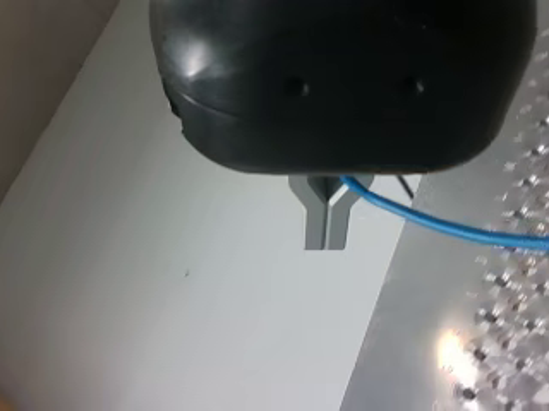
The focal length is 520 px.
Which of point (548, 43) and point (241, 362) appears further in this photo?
point (241, 362)

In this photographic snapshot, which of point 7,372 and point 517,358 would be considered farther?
point 7,372

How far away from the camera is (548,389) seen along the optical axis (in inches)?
9.05

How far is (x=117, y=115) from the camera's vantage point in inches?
78.81

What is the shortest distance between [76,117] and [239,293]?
1317mm

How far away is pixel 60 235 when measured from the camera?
1801 millimetres

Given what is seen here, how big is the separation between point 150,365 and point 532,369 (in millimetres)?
1187

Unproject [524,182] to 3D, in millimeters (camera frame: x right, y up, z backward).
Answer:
(137, 13, -285)

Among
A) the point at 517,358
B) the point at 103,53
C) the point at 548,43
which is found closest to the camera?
the point at 517,358

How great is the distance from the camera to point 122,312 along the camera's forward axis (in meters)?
1.45

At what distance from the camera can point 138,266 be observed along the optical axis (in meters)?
1.50

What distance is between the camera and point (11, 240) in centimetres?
196.6

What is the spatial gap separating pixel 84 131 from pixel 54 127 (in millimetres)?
257

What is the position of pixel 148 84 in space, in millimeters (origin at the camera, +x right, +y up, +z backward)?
(-474, 454, -1989)

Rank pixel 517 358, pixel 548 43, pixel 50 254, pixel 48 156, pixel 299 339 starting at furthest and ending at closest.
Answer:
pixel 48 156 → pixel 50 254 → pixel 299 339 → pixel 548 43 → pixel 517 358

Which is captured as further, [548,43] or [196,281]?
[196,281]

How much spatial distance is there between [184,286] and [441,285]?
114.1 cm

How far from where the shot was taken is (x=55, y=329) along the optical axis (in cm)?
156.7

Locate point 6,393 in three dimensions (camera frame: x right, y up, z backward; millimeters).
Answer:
(-794, -556, -1546)

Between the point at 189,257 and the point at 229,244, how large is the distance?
130 mm

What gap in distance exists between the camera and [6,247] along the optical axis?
1.96 meters

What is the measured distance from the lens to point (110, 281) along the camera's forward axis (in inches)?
60.51

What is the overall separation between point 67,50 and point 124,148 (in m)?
0.76
